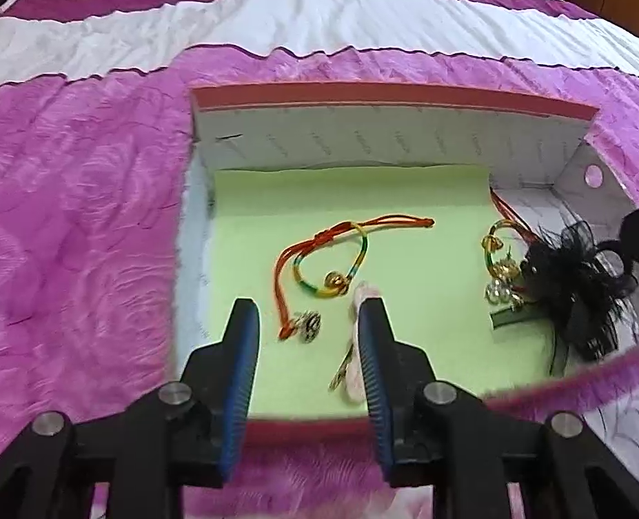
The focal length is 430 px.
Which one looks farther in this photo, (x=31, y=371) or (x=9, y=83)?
(x=9, y=83)

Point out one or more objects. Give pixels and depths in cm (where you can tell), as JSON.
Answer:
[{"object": "red cord bracelet", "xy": [333, 260]}, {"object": "pink bead bracelet", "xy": [355, 322]}, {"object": "green liner", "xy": [416, 198], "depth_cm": 27.5}, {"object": "bell bracelet", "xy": [498, 267]}, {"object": "open cardboard box", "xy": [381, 95], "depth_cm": 22.2}]

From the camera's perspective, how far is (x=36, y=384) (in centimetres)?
17.4

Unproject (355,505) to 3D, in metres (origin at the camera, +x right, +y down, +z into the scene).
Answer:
(0.016, 0.108, 0.163)

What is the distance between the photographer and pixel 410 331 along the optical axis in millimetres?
219

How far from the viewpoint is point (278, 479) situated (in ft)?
0.549

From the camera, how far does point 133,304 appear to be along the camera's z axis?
21.2 cm

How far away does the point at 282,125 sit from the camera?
0.763 ft

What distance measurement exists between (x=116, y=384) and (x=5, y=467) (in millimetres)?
133

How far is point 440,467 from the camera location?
69 millimetres

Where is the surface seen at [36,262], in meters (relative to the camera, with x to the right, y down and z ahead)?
(-0.170, 0.007, 0.215)

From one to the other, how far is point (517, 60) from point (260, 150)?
1.432ft

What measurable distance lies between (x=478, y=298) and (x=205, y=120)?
18.6cm

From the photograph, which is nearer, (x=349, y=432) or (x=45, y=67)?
(x=349, y=432)

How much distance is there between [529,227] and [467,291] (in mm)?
81

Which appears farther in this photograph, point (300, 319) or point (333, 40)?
point (333, 40)

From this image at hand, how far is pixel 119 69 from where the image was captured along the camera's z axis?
1.260 ft

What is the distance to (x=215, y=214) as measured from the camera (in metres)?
0.263
